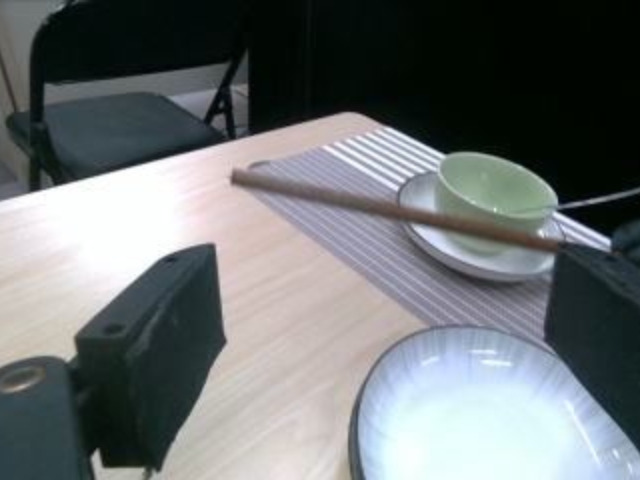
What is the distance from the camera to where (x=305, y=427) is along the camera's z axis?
27.7cm

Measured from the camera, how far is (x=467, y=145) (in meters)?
1.303

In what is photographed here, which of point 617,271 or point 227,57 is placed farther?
point 227,57

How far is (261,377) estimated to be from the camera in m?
0.302

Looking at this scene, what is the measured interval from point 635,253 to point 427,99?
1.274m

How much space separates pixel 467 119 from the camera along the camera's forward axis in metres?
1.274

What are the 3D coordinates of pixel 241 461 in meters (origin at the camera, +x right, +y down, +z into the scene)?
(-0.046, 0.130, 0.256)

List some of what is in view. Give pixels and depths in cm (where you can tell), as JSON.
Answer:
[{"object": "white plate", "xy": [489, 411], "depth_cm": 28.4}, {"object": "spoon", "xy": [597, 201]}, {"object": "green bowl", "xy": [493, 187], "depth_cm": 46.8}]

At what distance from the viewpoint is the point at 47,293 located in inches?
13.23

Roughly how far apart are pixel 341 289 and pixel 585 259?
0.984 feet

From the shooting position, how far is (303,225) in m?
0.446

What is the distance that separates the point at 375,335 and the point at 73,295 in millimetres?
234

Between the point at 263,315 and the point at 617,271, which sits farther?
the point at 263,315

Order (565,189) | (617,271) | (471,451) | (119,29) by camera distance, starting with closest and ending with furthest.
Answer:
1. (617,271)
2. (471,451)
3. (119,29)
4. (565,189)

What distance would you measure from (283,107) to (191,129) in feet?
2.096

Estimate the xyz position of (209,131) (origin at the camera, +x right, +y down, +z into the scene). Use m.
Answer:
(-0.275, -0.271, 1.093)

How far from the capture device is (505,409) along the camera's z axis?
0.939 feet

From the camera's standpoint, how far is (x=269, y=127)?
168.7cm
